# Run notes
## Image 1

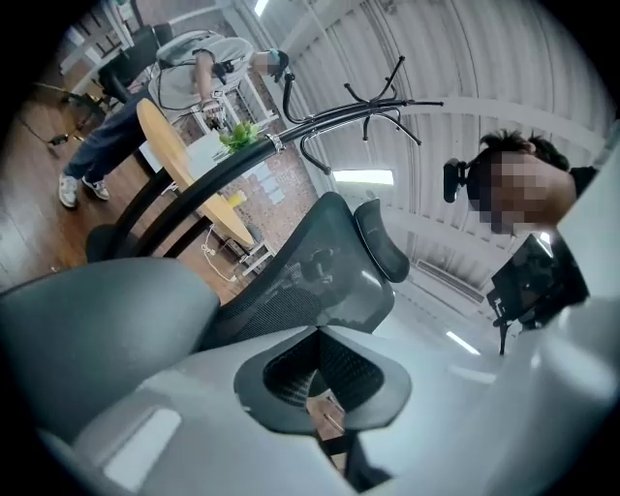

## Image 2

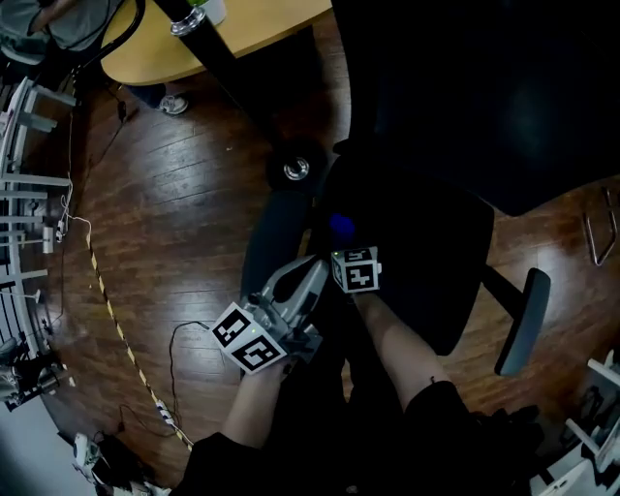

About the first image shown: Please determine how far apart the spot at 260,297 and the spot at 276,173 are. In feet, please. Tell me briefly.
Best guess: 9.5 ft.

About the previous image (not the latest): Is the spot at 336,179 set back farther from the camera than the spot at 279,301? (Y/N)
Y.

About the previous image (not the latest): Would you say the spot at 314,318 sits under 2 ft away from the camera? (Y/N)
Y.

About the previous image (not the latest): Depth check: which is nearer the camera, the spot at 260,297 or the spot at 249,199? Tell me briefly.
Pretty sure it's the spot at 260,297.

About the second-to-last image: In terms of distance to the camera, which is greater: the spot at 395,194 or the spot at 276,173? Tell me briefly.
The spot at 276,173, by depth.

